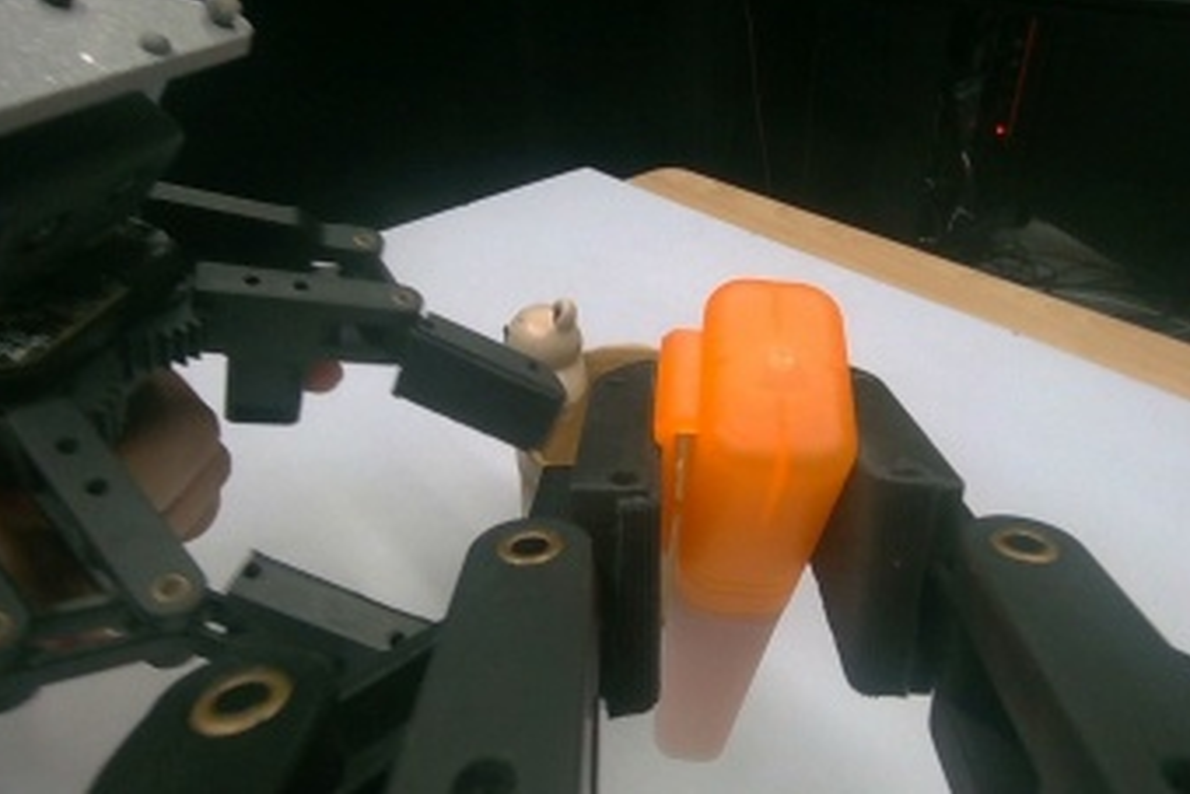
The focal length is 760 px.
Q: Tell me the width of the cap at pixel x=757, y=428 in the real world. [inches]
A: Close to 0.8in.
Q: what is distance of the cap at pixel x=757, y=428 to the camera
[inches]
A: 3.1in from the camera.
